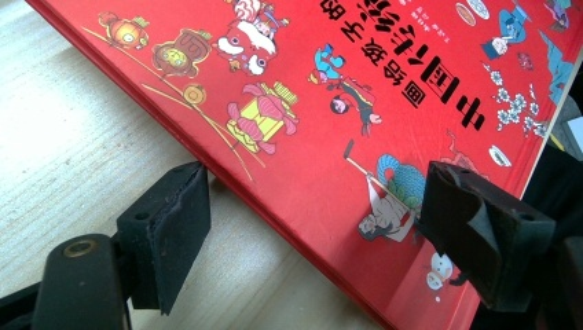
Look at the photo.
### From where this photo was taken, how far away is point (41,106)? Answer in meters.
Around 0.097m.

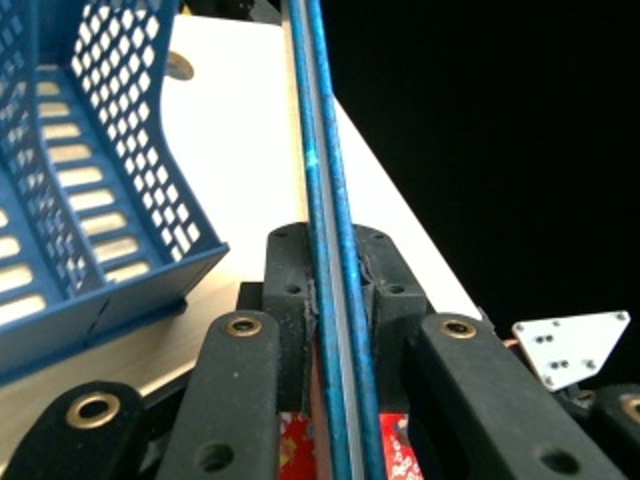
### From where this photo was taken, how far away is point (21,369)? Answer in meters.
Around 0.259m.

